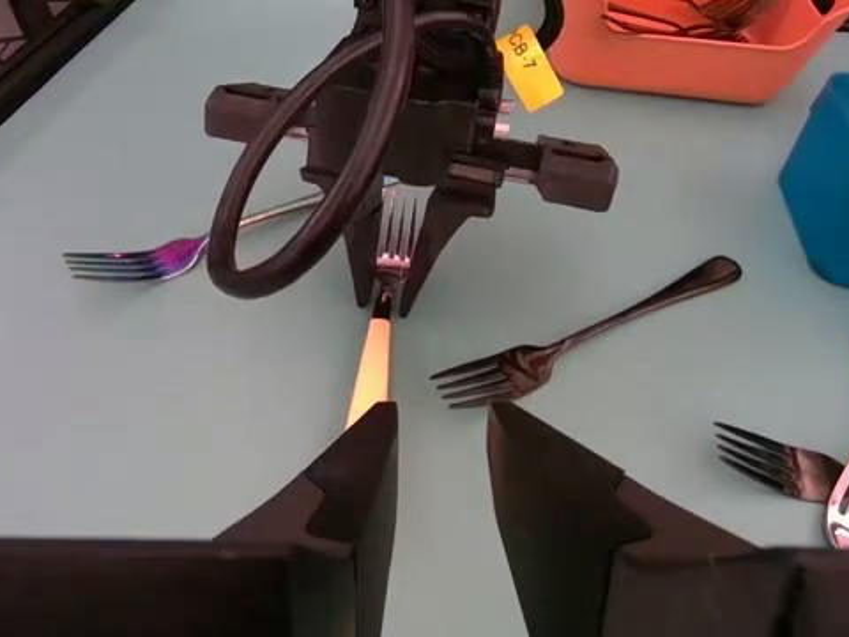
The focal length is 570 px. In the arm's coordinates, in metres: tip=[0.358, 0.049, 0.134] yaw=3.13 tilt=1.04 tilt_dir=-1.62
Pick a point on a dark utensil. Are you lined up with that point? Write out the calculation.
Dark utensil: at (510, 372)
Where the gripper would land if lowered vertically: (395, 607)
Error right in the picture ≈ 0.058 m
Error up in the picture ≈ 0.105 m
Picture right, in the arm's axes = (cos(yaw), sin(yaw)) = (cos(3.13), sin(3.13)) = (-1.000, 0.012)
Picture up, in the arm's axes = (-sin(yaw), cos(yaw)) = (-0.012, -1.000)
Move = error right · picture right + error up · picture up = 0.058 · (-1.000, 0.012) + 0.105 · (-0.012, -1.000) = (-0.059, -0.104) m
Target = tip + move = (0.358, 0.049) + (-0.059, -0.104) = (0.299, -0.055) m
Length of the move = √((-0.059)² + (-0.104)²) = 0.120 m
Lined up (within 0.02 m)? 0.120 ≥ 0.02, so no
